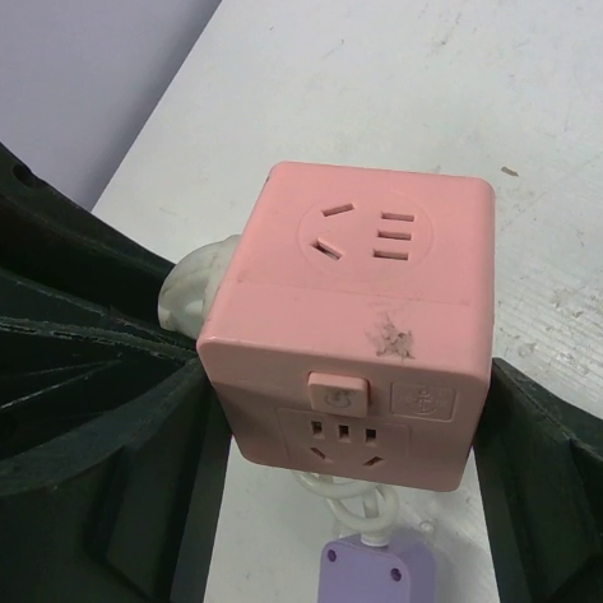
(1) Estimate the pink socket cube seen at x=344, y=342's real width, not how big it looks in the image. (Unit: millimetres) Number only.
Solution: 57
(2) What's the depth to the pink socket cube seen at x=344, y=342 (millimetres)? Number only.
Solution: 107
